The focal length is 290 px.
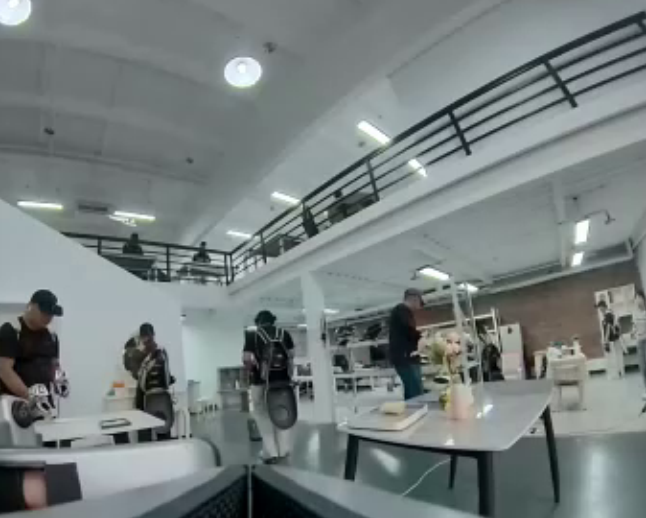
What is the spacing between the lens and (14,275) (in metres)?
2.158

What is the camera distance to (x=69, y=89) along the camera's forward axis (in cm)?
387.0

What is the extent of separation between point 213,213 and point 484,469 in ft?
25.100

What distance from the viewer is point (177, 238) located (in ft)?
28.972

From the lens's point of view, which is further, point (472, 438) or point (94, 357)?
point (94, 357)

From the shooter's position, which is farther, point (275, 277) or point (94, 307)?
point (275, 277)

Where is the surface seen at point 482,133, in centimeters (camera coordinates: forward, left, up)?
(317.5, -179.0, 142.4)

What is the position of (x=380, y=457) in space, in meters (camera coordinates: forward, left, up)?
(2.237, -0.587, -1.711)

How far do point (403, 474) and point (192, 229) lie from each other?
821.9cm

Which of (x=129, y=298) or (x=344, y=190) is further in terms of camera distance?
(x=344, y=190)

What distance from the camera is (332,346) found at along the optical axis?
417.5cm

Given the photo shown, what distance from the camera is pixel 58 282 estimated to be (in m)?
2.553

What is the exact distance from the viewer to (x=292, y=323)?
675.7 centimetres

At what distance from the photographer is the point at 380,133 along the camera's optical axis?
6.114 meters

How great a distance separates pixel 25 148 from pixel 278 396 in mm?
7465

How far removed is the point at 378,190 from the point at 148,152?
16.757 ft

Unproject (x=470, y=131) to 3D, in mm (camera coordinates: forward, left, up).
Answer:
(3261, -1696, 1470)

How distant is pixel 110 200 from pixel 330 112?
6.203 m

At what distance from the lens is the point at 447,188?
3154 millimetres

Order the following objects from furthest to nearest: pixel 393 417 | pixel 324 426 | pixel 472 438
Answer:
pixel 324 426, pixel 393 417, pixel 472 438

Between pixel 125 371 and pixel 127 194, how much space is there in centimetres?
577.7

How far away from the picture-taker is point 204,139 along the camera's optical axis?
5.855 metres

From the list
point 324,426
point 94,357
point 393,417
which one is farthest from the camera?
point 324,426
